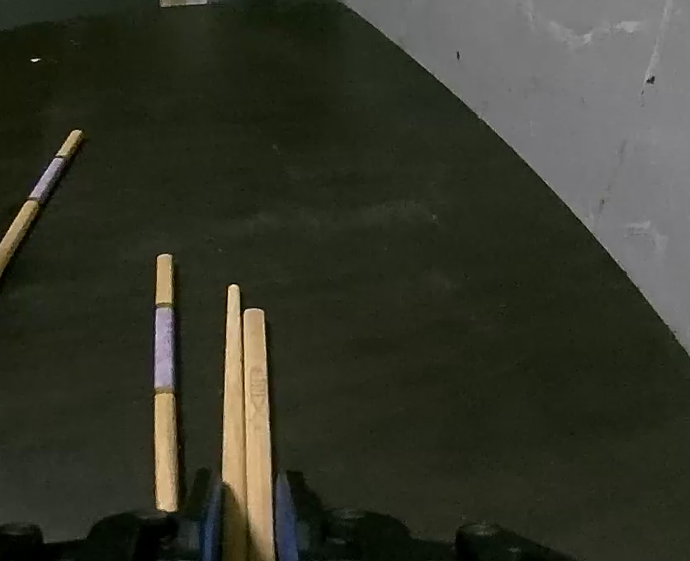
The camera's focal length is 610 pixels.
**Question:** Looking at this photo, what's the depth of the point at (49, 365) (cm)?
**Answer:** 19.4cm.

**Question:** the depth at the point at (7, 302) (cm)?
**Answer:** 21.4cm.

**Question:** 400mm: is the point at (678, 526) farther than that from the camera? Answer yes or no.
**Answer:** No.

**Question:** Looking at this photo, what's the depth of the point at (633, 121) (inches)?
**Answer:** 10.0in.

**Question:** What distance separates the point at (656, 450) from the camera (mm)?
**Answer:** 197mm.

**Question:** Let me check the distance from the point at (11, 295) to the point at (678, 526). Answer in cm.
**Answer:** 26.2cm.

